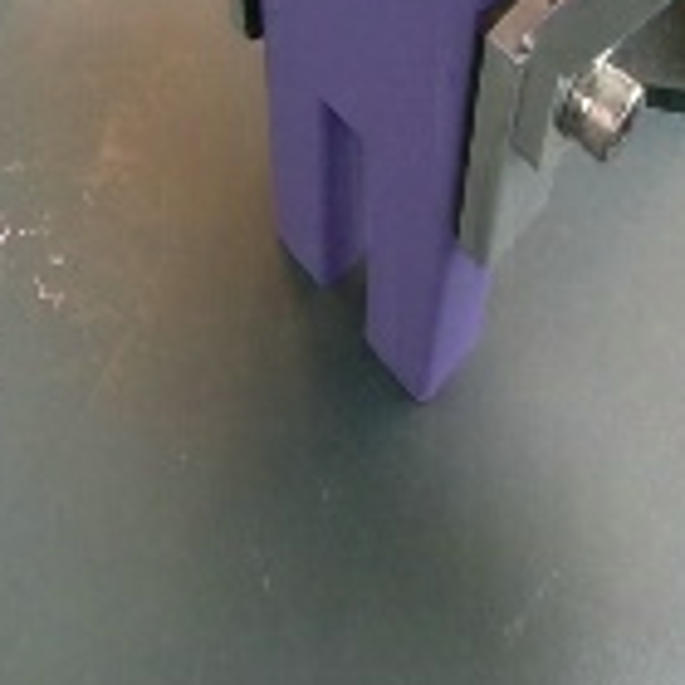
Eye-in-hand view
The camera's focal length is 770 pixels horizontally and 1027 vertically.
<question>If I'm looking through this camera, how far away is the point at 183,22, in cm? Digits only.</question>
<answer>22.4</answer>
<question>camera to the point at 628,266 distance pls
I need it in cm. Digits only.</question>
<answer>19.3</answer>
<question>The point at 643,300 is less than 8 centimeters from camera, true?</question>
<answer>no</answer>
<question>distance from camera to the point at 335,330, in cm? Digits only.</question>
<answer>18.4</answer>
